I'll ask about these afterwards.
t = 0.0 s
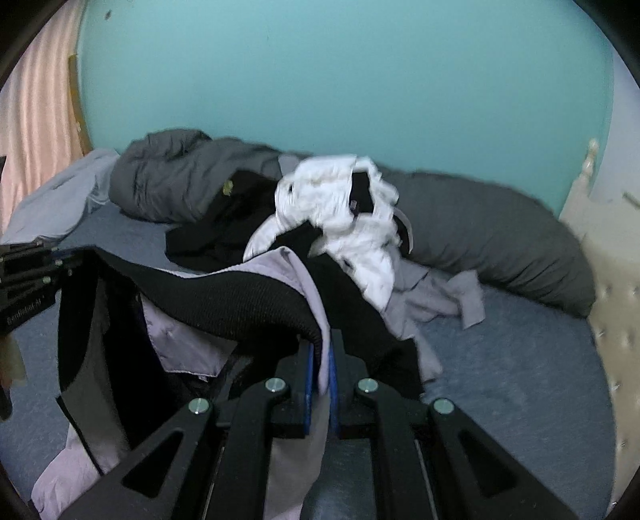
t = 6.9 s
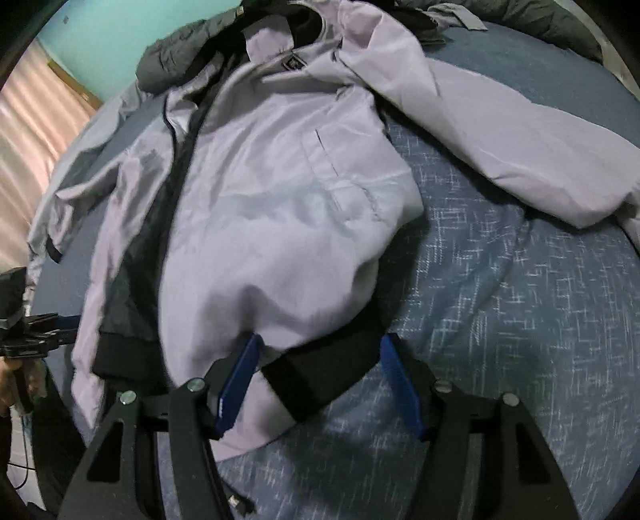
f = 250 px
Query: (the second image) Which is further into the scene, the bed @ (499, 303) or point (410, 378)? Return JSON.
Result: {"answer": "bed @ (499, 303)"}
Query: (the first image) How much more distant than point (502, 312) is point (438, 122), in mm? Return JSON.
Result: {"answer_mm": 163}
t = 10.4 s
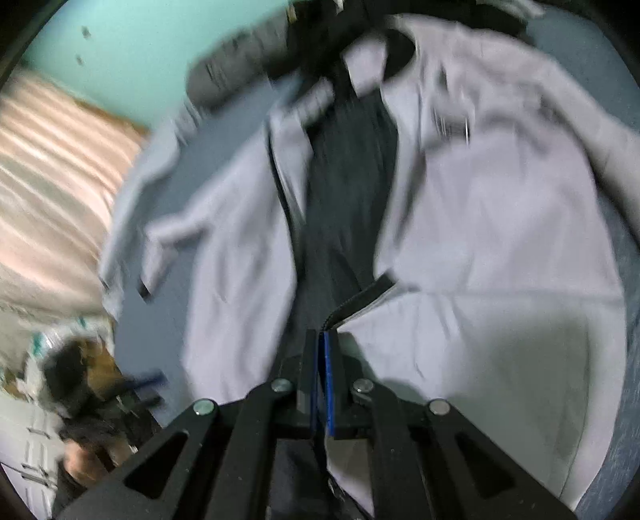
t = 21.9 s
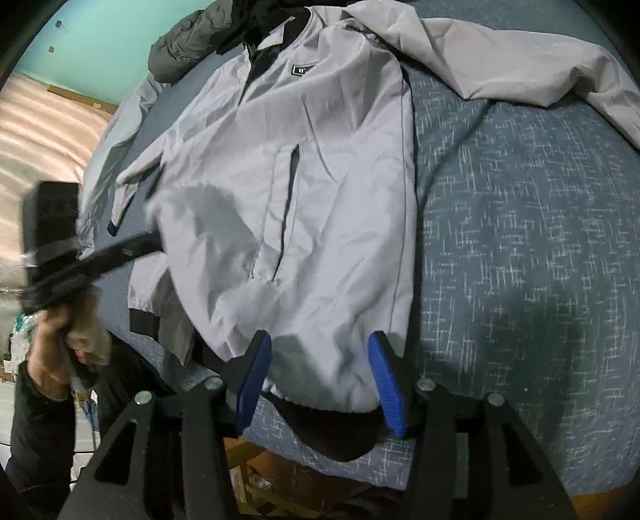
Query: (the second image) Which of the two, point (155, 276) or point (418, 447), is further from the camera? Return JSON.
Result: {"answer": "point (155, 276)"}
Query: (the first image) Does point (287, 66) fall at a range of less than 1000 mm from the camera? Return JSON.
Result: {"answer": true}
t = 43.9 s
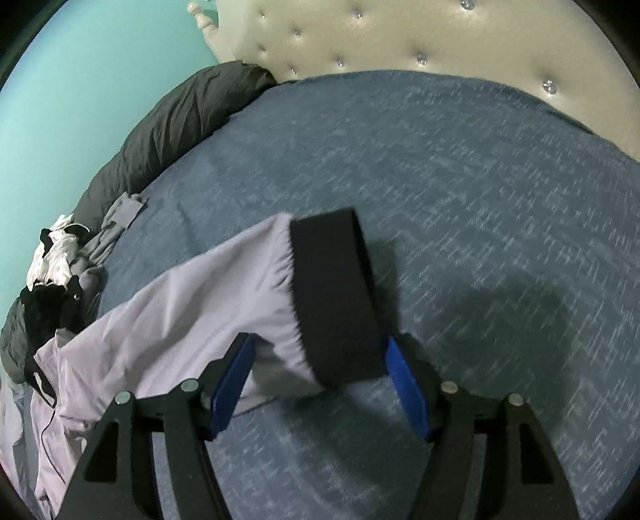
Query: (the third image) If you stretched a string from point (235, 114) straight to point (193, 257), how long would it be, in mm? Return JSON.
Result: {"answer_mm": 516}
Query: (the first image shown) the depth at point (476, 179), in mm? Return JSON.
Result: {"answer_mm": 747}
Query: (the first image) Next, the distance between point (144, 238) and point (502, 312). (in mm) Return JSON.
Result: {"answer_mm": 1040}
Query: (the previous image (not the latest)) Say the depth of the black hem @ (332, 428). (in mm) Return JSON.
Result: {"answer_mm": 129}
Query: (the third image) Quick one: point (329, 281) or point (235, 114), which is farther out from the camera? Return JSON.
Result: {"answer": "point (235, 114)"}
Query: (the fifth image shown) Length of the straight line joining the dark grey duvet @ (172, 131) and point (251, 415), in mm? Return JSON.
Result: {"answer_mm": 706}
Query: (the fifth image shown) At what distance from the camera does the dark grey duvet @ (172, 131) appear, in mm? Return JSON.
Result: {"answer_mm": 504}
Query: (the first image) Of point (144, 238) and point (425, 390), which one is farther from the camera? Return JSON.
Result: {"answer": "point (144, 238)"}
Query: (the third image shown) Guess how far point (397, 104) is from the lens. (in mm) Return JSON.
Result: {"answer_mm": 231}
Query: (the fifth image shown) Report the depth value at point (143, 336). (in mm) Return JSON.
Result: {"answer_mm": 135}
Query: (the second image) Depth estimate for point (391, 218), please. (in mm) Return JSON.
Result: {"answer_mm": 117}
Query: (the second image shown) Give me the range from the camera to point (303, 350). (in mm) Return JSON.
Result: {"answer_mm": 129}
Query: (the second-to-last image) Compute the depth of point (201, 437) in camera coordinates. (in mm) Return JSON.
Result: {"answer_mm": 51}
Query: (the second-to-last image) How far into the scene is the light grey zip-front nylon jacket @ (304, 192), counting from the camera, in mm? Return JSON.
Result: {"answer_mm": 208}
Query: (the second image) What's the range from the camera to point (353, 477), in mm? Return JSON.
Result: {"answer_mm": 93}
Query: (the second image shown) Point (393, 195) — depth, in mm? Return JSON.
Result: {"answer_mm": 125}
